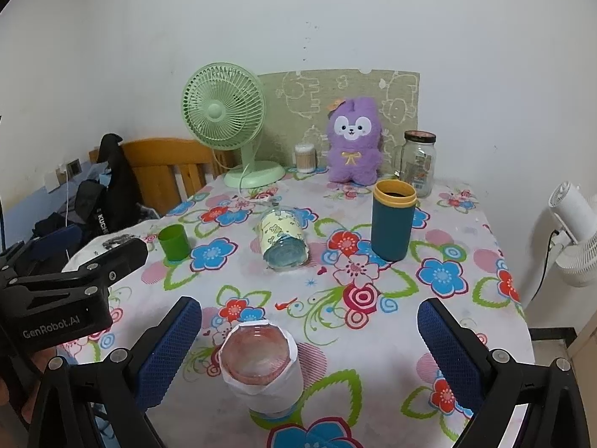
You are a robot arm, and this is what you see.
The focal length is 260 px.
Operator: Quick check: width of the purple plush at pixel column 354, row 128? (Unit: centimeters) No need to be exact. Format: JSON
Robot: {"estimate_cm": 12}
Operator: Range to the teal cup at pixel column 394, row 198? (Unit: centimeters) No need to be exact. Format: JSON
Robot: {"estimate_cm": 33}
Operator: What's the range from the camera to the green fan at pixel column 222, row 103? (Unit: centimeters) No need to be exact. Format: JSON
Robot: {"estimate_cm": 51}
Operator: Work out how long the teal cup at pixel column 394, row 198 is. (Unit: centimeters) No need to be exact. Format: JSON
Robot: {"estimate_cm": 12}
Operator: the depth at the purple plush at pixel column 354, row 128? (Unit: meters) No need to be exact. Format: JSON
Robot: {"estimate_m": 0.59}
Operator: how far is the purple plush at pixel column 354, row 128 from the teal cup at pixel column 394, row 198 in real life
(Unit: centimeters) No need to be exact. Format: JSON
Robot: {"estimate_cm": 33}
